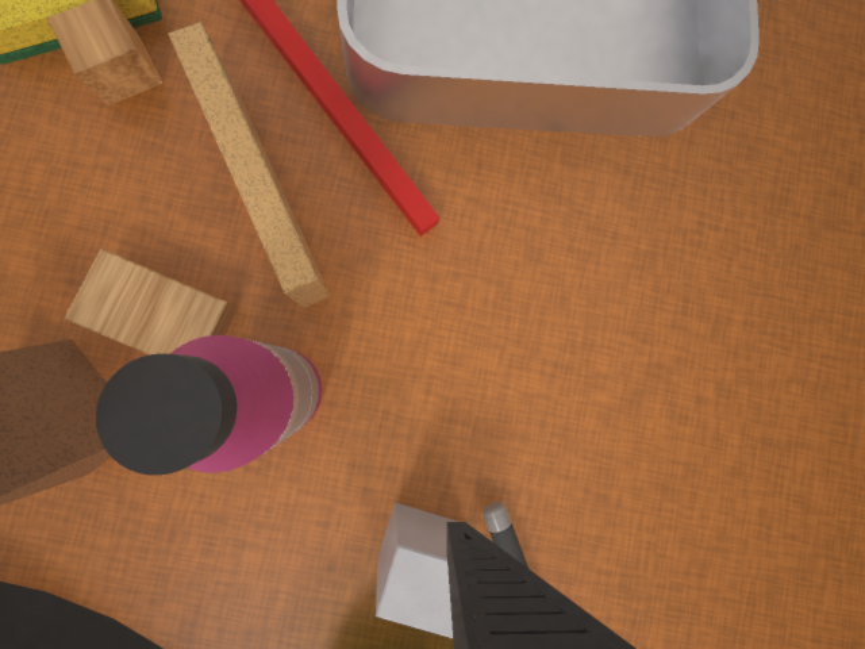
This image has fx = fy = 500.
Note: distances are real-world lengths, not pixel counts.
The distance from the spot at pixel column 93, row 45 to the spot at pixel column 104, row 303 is 0.124 meters.
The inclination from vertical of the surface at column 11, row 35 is 0°.
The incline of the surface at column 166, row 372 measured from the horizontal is 0°.
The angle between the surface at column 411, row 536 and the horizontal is 90°.
